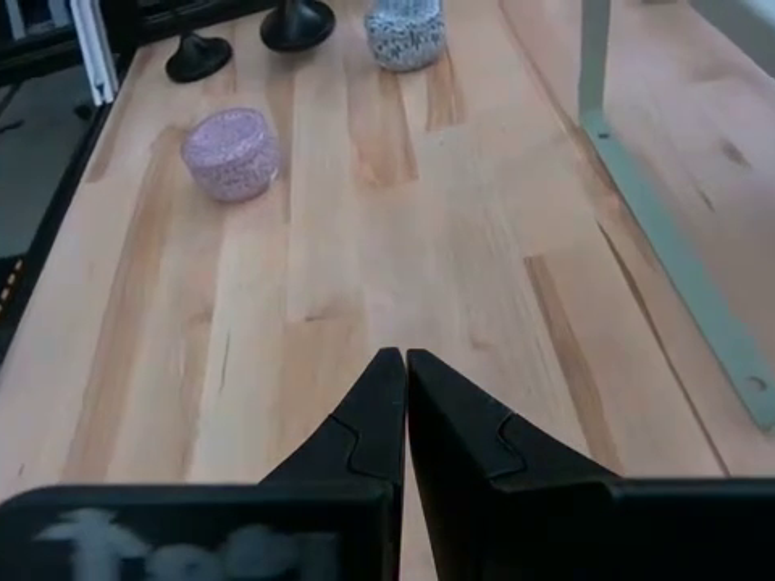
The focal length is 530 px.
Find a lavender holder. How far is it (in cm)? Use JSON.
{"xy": [231, 154], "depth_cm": 33.7}
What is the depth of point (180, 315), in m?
0.313
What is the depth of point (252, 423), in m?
0.256
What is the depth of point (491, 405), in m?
0.078
